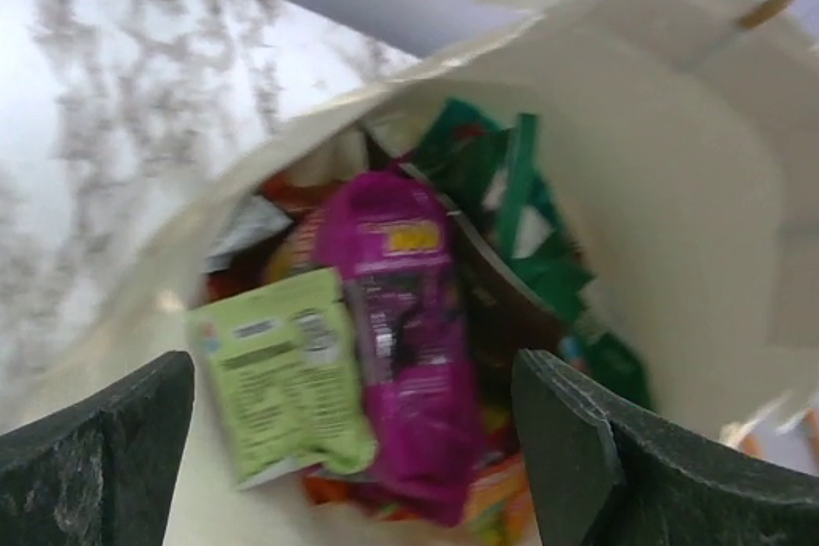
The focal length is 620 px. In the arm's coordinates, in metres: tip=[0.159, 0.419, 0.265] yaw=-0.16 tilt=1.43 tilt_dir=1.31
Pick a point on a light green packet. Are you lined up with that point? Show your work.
Light green packet: at (277, 341)
Spot straight below the gripper: (86, 508)
Error right in the image ≈ 0.044 m
Error up in the image ≈ 0.065 m
Image right, in the arm's axes = (cos(yaw), sin(yaw)) = (cos(-0.16), sin(-0.16)) = (0.987, -0.159)
Image up, in the arm's axes = (-sin(yaw), cos(yaw)) = (0.159, 0.987)
Move = error right × image right + error up × image up = 0.044 × (0.987, -0.159) + 0.065 × (0.159, 0.987) = (0.054, 0.057) m
Target = tip + move = (0.159, 0.419) + (0.054, 0.057) = (0.213, 0.476) m
Length of the move = √(0.054² + 0.057²) = 0.079 m
Lined up (within 0.02 m)? 0.079 ≥ 0.02, so no
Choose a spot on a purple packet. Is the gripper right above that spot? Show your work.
Purple packet: at (383, 233)
Spot straight below the gripper: (86, 508)
Error right in the image ≈ 0.070 m
Error up in the image ≈ 0.107 m
Image right, in the arm's axes = (cos(yaw), sin(yaw)) = (cos(-0.16), sin(-0.16)) = (0.987, -0.159)
Image up, in the arm's axes = (-sin(yaw), cos(yaw)) = (0.159, 0.987)
Move = error right × image right + error up × image up = 0.070 × (0.987, -0.159) + 0.107 × (0.159, 0.987) = (0.086, 0.094) m
Target = tip + move = (0.159, 0.419) + (0.086, 0.094) = (0.245, 0.513) m
Length of the move = √(0.086² + 0.094²) = 0.127 m
Lined up (within 0.02 m)? 0.127 ≥ 0.02, so no
